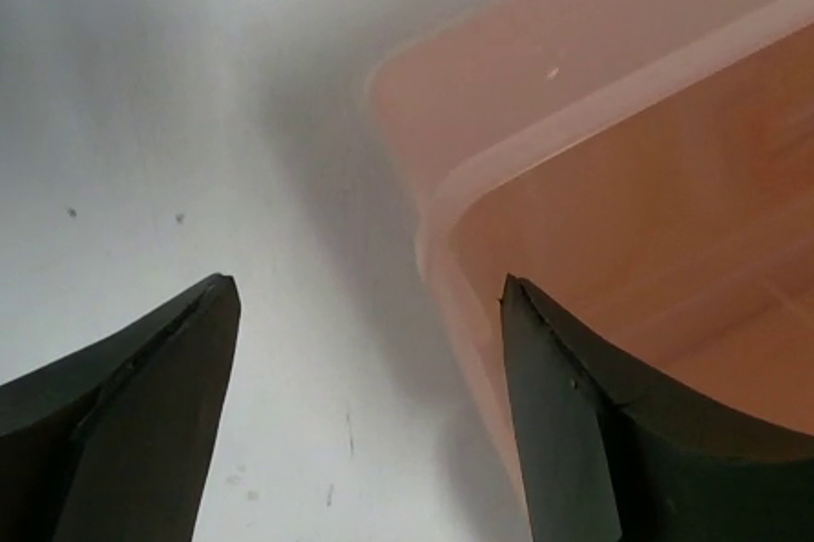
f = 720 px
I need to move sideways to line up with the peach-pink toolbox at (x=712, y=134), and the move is 13.7 cm to the right.
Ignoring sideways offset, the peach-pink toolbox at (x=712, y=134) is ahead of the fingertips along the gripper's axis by 13.3 cm.
